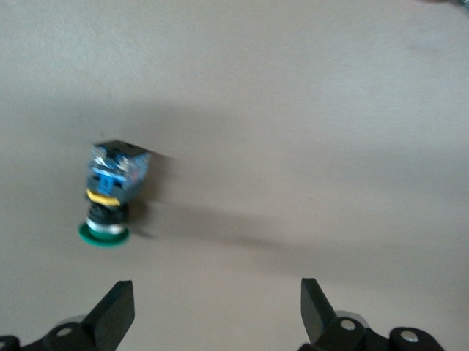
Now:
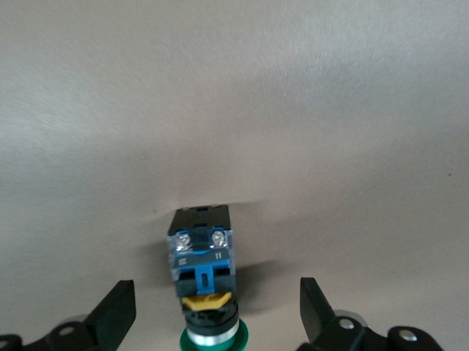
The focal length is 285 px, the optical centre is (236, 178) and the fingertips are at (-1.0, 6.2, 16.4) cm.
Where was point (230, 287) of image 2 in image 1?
[119, 196]
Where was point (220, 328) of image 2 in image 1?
[106, 222]
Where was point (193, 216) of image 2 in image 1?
[119, 145]
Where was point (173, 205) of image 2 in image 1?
[115, 136]
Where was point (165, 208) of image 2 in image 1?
[109, 135]
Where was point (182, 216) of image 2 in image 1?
[114, 142]
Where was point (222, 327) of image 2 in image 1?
[107, 222]
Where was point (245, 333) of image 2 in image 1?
[125, 238]
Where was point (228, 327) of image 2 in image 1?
[111, 223]
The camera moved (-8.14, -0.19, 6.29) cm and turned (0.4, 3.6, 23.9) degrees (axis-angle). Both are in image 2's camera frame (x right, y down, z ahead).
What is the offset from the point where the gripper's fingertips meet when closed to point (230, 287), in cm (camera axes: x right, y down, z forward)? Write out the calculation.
Match in image 1: (119, 196)
Lens distortion: small
Without the rotation = (119, 196) rotated by (-0.4, -3.6, -23.9) degrees = (116, 249)
Shift in x = 116 - 230 = -114 px
Pixels from centre = 116 - 236 = -120 px
Depth = (focal length * move right - pixels from centre * move ahead) / shift = (285 * (-8.14) - (-120) * 6.29) / (-114) = (-2319.9 - (-754.8)) / (-114) = -1565.1 / (-114) = 13.7 cm
Right of the camera = (x - centre x) * depth / focal length = (230 - 236) * 13.7 / 285 = -0.3 cm
Down from the camera = (y - centre y) * depth / focal length = (287 - 178) * 13.7 / 285 = 5.2 cm
Offset = (right, down, depth) - fingertips = (-0.3, 5.2, 13.7) - (-1.0, 6.2, 16.4) = (0.7, -1.0, -2.7) cm
Would closing now pinch that exact spot? maybe
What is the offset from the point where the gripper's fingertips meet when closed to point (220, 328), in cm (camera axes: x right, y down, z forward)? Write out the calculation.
Match in image 1: (106, 222)
Lens distortion: small
Without the rotation = (106, 222) rotated by (-0.4, -3.6, -23.9) degrees = (115, 279)
Shift in x = 115 - 220 = -105 px
Pixels from centre = 115 - 236 = -121 px
Depth = (focal length * move right - pixels from centre * move ahead) / shift = (285 * (-8.14) - (-121) * 6.29) / (-105) = (-2319.9 - (-761.09)) / (-105) = -1558.81 / (-105) = 14.8 cm
Right of the camera = (x - centre x) * depth / focal length = (220 - 236) * 14.8 / 285 = -0.8 cm
Down from the camera = (y - centre y) * depth / focal length = (328 - 178) * 14.8 / 285 = 7.8 cm
Offset = (right, down, depth) - fingertips = (-0.8, 7.8, 14.8) - (-1.0, 6.2, 16.4) = (0.2, 1.6, -1.6) cm
Would closing now pinch that exact spot? maybe
